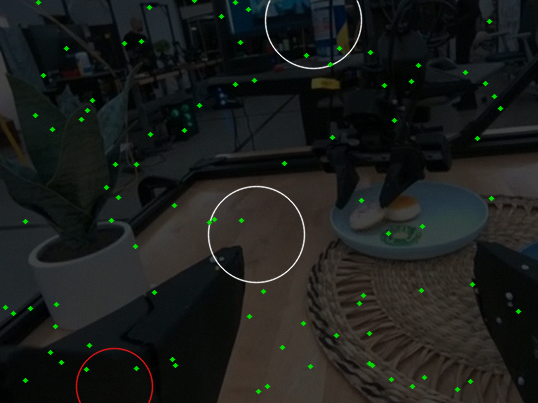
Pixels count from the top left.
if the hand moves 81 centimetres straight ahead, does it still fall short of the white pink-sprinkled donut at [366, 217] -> No
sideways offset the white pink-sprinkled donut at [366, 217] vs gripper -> Right 4.7 centimetres
